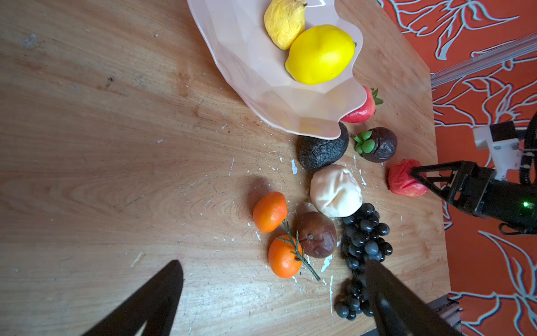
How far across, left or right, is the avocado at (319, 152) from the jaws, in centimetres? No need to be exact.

Right 6 centimetres

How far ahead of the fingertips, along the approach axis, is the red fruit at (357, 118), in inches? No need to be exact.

About 10 inches

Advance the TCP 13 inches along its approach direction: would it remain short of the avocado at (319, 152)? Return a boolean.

False

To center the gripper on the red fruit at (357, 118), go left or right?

Right

